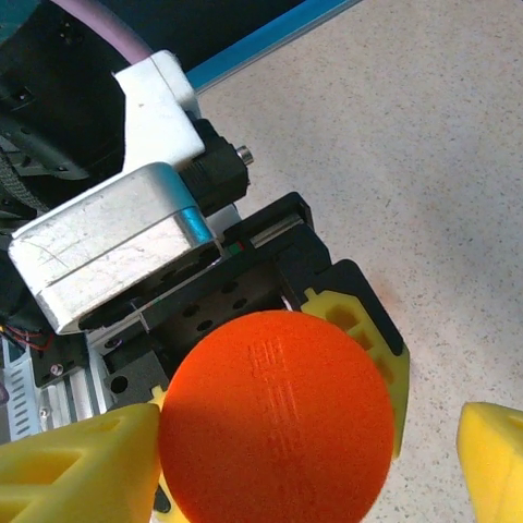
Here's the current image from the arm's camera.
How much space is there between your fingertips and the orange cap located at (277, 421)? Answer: 1.1 cm
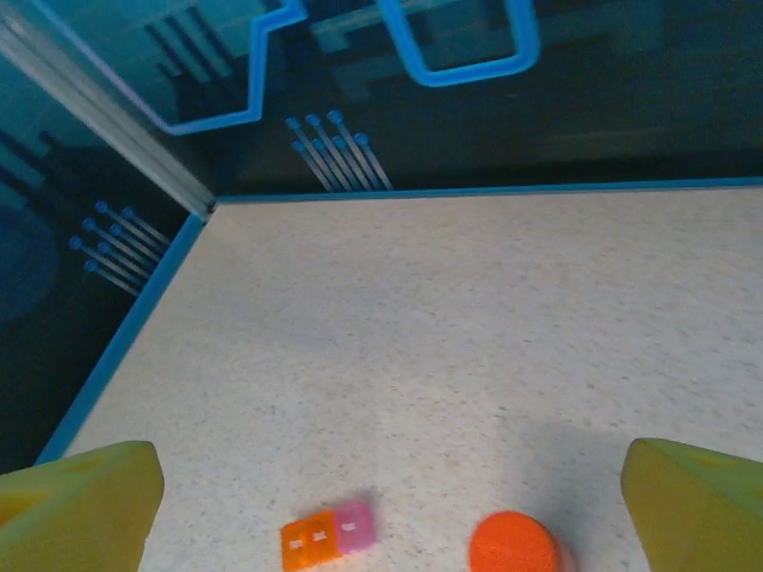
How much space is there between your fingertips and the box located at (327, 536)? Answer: 37.3 cm
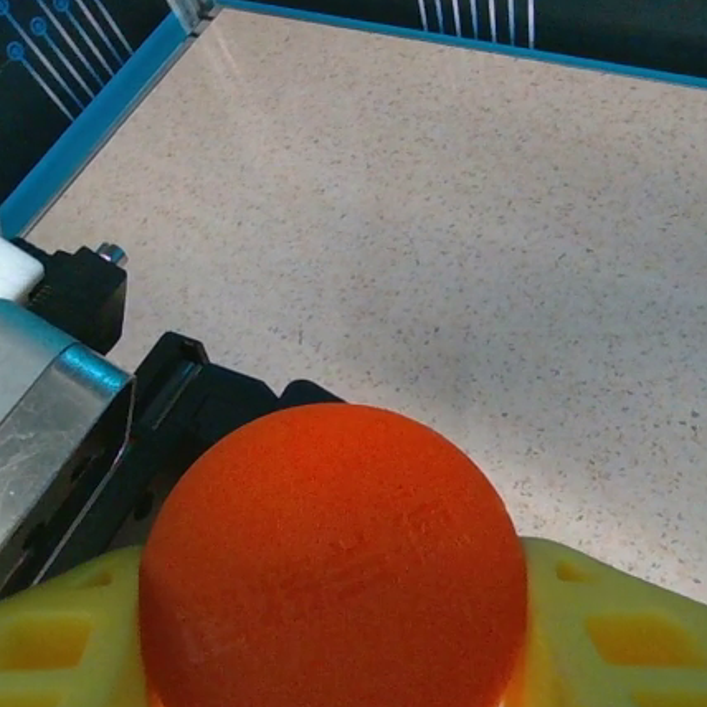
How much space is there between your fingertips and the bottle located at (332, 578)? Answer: 1.9 cm
